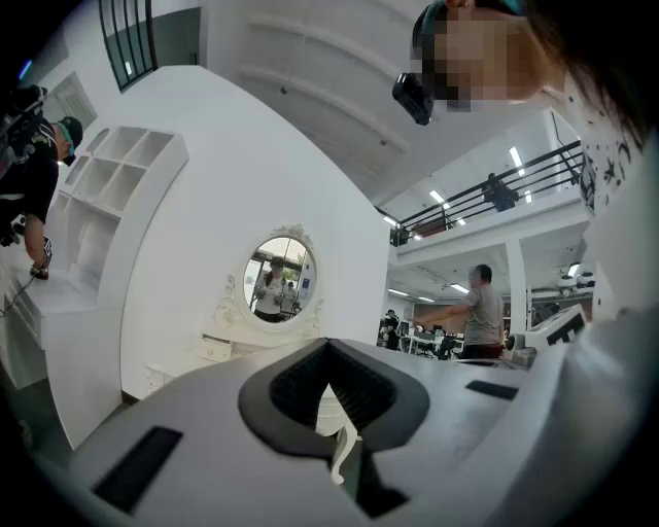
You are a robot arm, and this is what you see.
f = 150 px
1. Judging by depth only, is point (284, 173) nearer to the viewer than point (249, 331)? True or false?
false
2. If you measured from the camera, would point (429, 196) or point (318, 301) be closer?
Point (318, 301) is closer.
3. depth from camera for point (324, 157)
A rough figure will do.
Close to 134 cm.
